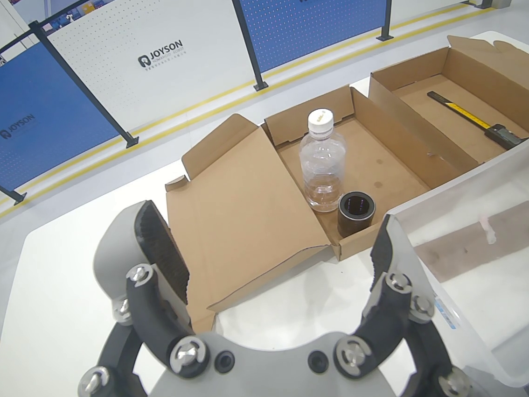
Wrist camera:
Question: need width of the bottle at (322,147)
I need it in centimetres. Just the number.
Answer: 6.0

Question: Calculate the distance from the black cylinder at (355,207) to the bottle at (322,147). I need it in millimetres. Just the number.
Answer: 110

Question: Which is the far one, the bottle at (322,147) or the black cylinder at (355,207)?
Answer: black cylinder

